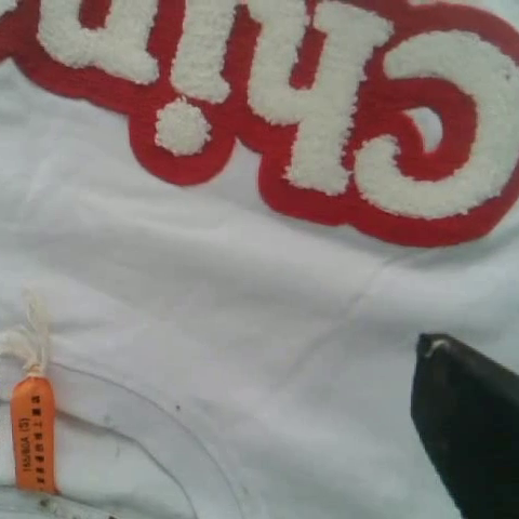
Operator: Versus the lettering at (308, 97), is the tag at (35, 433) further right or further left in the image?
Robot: Left.
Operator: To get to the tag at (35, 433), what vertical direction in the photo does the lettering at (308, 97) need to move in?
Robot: Down.
